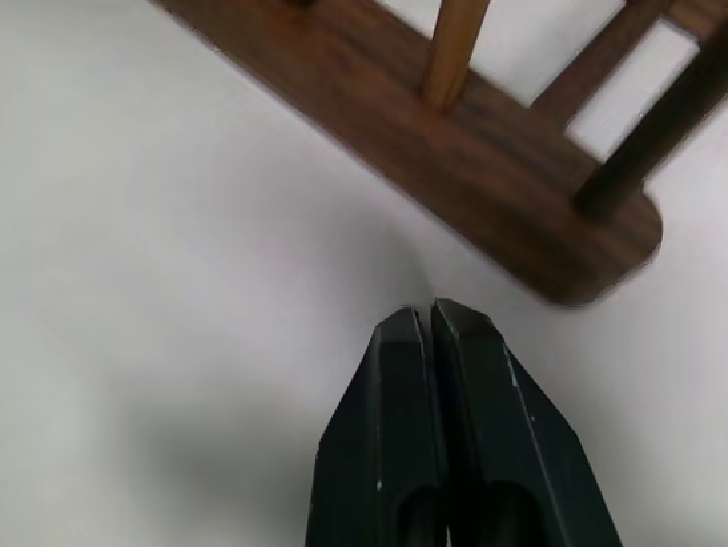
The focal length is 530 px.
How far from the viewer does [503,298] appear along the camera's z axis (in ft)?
0.351

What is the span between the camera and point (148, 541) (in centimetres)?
8.5

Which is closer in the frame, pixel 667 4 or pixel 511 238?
pixel 511 238

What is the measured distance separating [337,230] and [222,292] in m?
0.026

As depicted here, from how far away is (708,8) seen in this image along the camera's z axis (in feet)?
0.484

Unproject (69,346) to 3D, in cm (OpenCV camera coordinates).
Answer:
(-5.4, 1.3, 9.7)

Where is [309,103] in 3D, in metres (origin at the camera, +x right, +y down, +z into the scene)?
(-0.012, -0.038, 0.119)

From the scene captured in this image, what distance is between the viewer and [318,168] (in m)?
0.116

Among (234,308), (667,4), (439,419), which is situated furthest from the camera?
(667,4)

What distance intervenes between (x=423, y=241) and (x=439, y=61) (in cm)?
3.5

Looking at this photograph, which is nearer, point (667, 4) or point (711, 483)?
point (711, 483)

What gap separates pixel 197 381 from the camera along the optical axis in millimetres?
96

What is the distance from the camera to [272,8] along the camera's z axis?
4.54 inches

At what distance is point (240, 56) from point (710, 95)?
0.096 metres

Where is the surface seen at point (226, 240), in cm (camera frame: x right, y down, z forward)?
(-2.8, -0.7, 10.7)

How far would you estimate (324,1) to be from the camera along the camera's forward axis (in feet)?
0.384

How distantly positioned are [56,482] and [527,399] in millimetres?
78

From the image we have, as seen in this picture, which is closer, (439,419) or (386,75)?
(439,419)

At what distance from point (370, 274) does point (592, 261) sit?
0.142 feet

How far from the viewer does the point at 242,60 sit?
12.4 cm

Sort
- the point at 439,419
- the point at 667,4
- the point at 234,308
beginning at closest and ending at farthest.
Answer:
the point at 439,419
the point at 234,308
the point at 667,4

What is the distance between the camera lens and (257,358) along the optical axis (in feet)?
0.325

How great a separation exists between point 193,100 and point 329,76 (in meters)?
0.033
